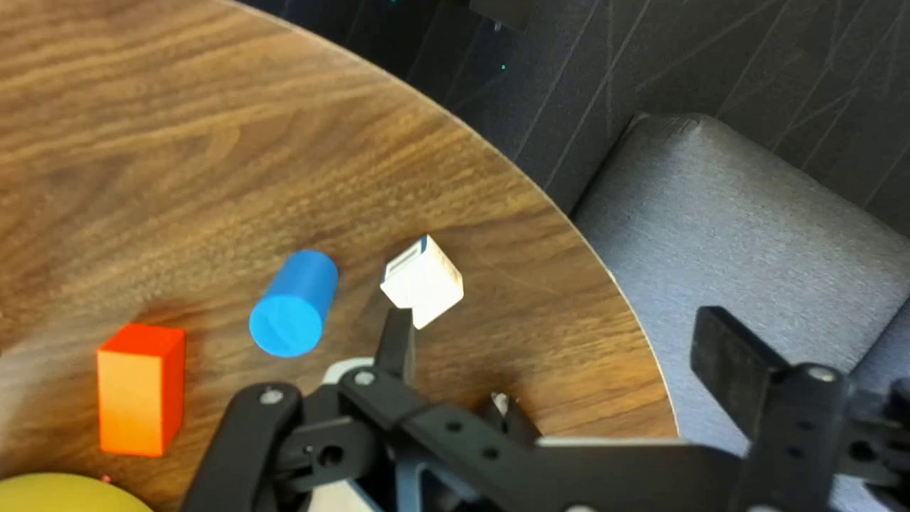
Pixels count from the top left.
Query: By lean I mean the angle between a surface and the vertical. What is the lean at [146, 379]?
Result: ~88°
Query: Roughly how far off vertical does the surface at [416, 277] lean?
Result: ~87°
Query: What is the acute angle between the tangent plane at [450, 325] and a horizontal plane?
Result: ~0°
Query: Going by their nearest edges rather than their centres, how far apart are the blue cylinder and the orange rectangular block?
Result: ~6.4 cm
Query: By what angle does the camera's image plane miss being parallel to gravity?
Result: ~70°
